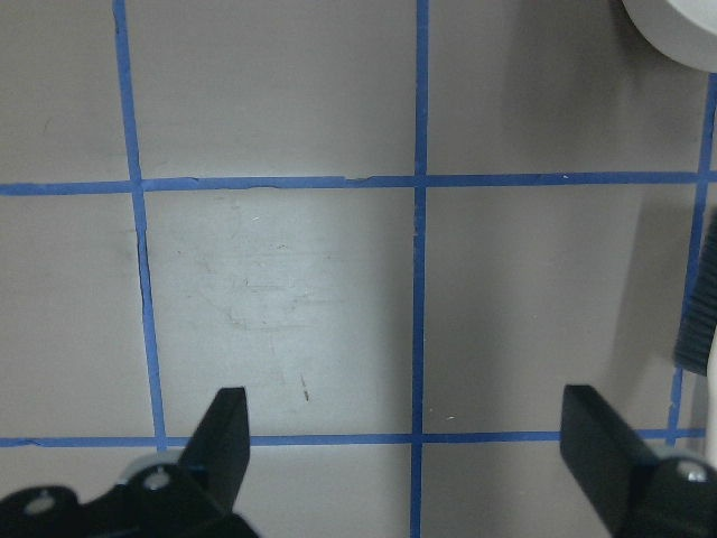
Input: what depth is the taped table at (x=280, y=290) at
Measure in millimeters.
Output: 460
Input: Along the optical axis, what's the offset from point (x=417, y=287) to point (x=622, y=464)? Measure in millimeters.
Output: -349
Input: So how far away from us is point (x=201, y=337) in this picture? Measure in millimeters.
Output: 468
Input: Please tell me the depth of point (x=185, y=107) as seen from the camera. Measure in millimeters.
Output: 429
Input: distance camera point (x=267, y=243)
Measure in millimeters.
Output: 452
